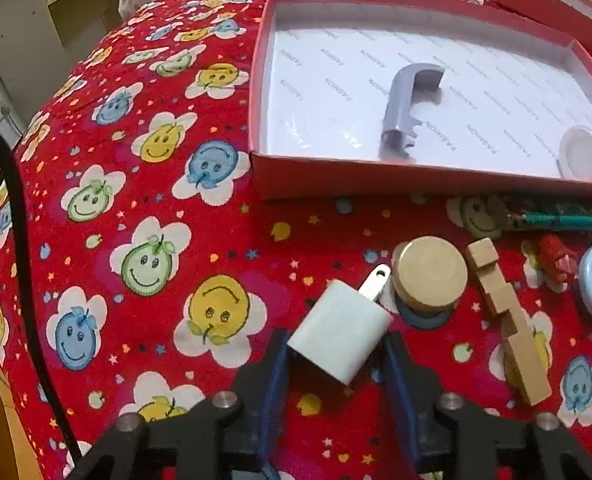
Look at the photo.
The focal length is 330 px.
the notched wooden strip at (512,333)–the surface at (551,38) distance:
10.9 in
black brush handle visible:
0
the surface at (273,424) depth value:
3.1 in
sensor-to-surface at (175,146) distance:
6.5 in
